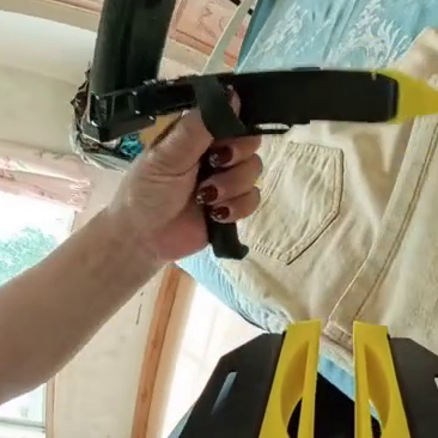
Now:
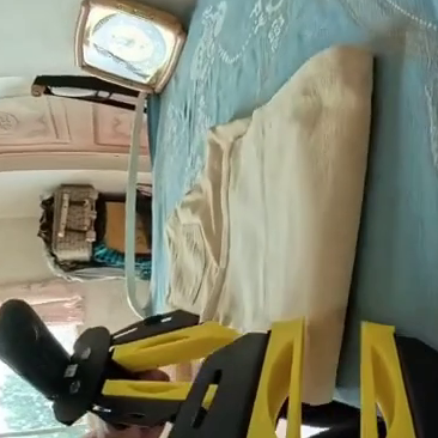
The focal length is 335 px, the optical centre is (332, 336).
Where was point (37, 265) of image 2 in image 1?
[58, 134]
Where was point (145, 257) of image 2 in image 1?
hidden
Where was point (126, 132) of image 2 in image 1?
[211, 27]
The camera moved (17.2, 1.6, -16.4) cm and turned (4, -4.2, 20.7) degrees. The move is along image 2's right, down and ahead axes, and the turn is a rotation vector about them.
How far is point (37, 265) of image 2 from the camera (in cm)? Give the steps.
In image 1: (58, 134)
Lens distortion: too large to triangulate
Estimated depth ≈ 220.8 cm
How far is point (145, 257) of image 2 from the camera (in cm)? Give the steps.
In image 1: hidden, so can't triangulate
Estimated depth ≈ 226.5 cm
